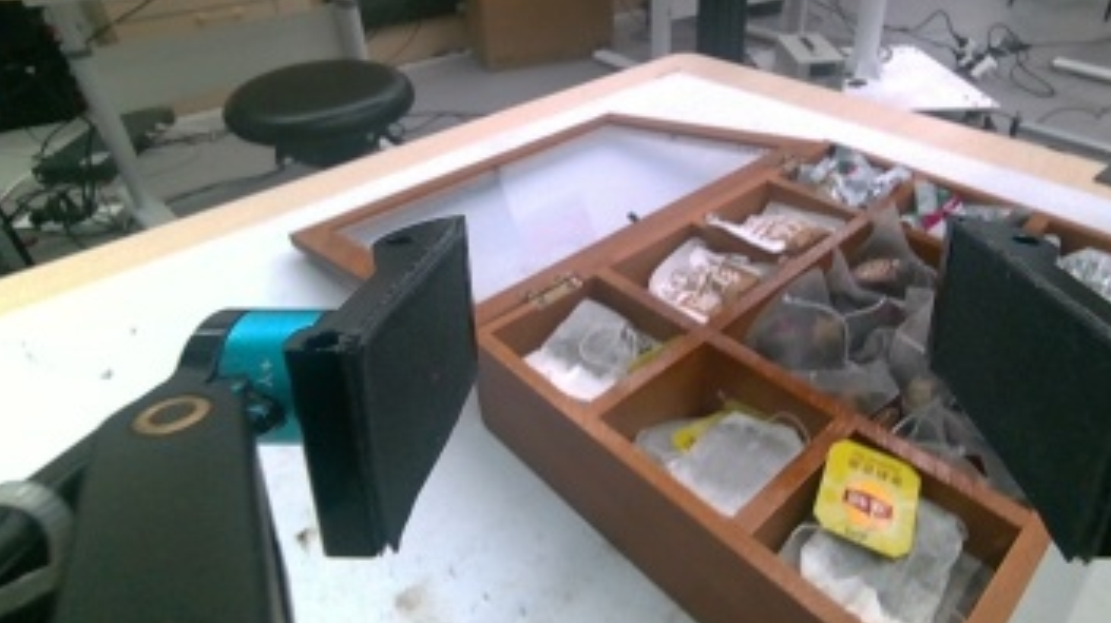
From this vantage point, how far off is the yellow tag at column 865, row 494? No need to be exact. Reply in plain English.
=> Measured from the camera, the yellow tag at column 865, row 494 is 20 cm away.
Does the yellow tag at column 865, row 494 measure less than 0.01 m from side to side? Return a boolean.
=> False
